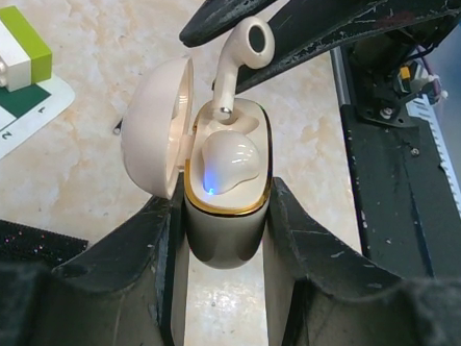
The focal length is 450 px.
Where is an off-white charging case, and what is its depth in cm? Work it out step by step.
Pixel: (160, 138)
Opposite edges: (142, 79), (264, 224)
Apparent size = sqrt((264 - 142)**2 + (224 - 79)**2) = 189 px
Real size ~ 4.9 cm
Distance = focal length * real size / apparent size = 450 * 4.9 / 189 = 11.7 cm
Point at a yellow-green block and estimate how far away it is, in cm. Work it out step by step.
Pixel: (25, 35)
Opposite edges: (9, 6), (47, 79)
Apparent size = sqrt((47 - 9)**2 + (79 - 6)**2) = 82 px
Real size ~ 7.2 cm
Distance = focal length * real size / apparent size = 450 * 7.2 / 82 = 39.5 cm
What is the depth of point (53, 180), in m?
0.344
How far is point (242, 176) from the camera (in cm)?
11.2
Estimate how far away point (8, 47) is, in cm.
36.4
